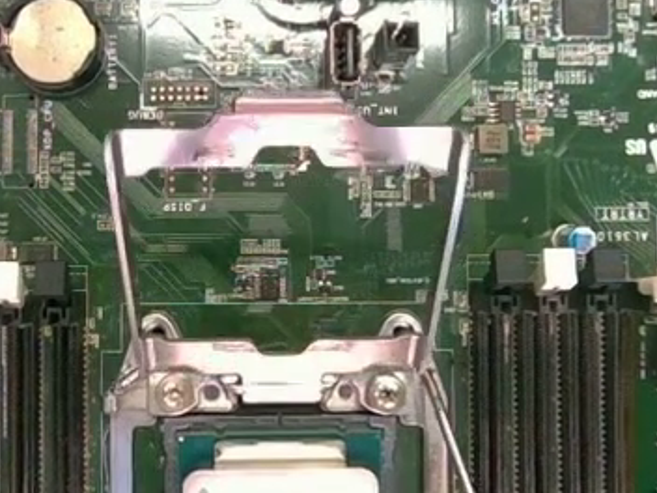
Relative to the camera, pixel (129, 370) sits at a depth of 0.161 metres.
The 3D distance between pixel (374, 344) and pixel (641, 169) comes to 0.075 metres.
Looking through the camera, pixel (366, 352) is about 0.164 metres away.
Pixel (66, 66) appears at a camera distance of 0.158 metres.
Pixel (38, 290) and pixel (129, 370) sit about 0.027 metres from each other.
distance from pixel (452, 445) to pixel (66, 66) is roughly 0.121 metres
